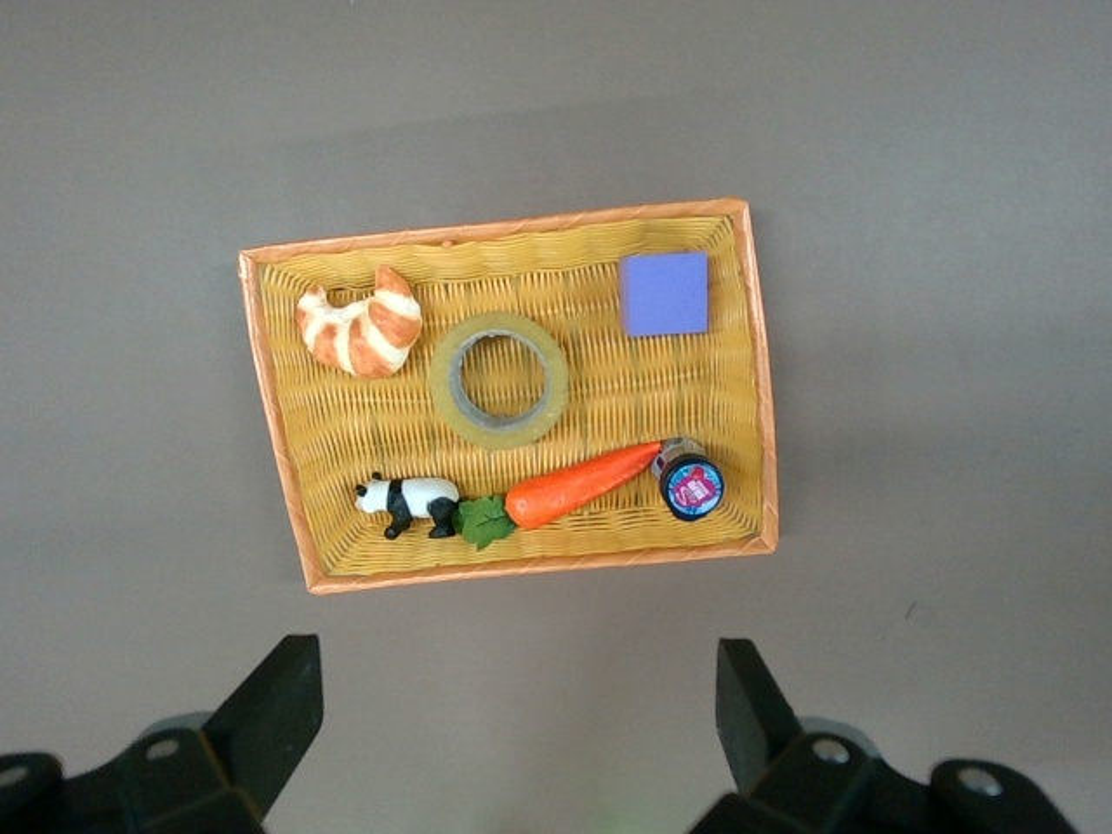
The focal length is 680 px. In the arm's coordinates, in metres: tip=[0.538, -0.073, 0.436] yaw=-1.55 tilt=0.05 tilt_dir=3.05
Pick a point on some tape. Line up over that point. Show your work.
Tape: pixel (492, 433)
Going straight down, the gripper lands at: (552, 427)
Error right in the picture ≈ -0.048 m
Error up in the picture ≈ 0.003 m
Picture right, in the arm's axes = (cos(yaw), sin(yaw)) = (cos(-1.55), sin(-1.55)) = (0.021, -1.000)
Picture up, in the arm's axes = (-sin(yaw), cos(yaw)) = (1.000, 0.021)
Move = error right * picture right + error up * picture up = -0.048 * (0.021, -1.000) + 0.003 * (1.000, 0.021) = (0.002, 0.048) m
New position = tip + move = (0.538, -0.073) + (0.002, 0.048) = (0.540, -0.025) m
Distance to move = sqrt(0.002^2 + 0.048^2) = 0.048 m
Lined up before the move (within 0.02 m)? 0.048 >= 0.02, so no
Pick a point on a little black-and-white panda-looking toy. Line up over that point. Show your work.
Little black-and-white panda-looking toy: pixel (410, 499)
Going straight down, the gripper lands at: (552, 427)
Error right in the picture ≈ -0.122 m
Error up in the picture ≈ -0.055 m
Picture right, in the arm's axes = (cos(yaw), sin(yaw)) = (cos(-1.55), sin(-1.55)) = (0.021, -1.000)
Picture up, in the arm's axes = (-sin(yaw), cos(yaw)) = (1.000, 0.021)
Move = error right * picture right + error up * picture up = -0.122 * (0.021, -1.000) + (-0.055) * (1.000, 0.021) = (-0.058, 0.121) m
New position = tip + move = (0.538, -0.073) + (-0.058, 0.121) = (0.480, 0.048) m
Distance to move = sqrt((-0.058)^2 + 0.121^2) = 0.134 m
Lined up before the move (within 0.02 m)? 0.134 >= 0.02, so no
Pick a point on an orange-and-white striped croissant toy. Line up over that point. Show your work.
Orange-and-white striped croissant toy: pixel (365, 337)
Going straight down, the gripper lands at: (552, 427)
Error right in the picture ≈ -0.145 m
Error up in the picture ≈ 0.082 m
Picture right, in the arm's axes = (cos(yaw), sin(yaw)) = (cos(-1.55), sin(-1.55)) = (0.021, -1.000)
Picture up, in the arm's axes = (-sin(yaw), cos(yaw)) = (1.000, 0.021)
Move = error right * picture right + error up * picture up = -0.145 * (0.021, -1.000) + 0.082 * (1.000, 0.021) = (0.079, 0.147) m
New position = tip + move = (0.538, -0.073) + (0.079, 0.147) = (0.617, 0.074) m
Distance to move = sqrt(0.079^2 + 0.147^2) = 0.167 m
Lined up before the move (within 0.02 m)? 0.167 >= 0.02, so no
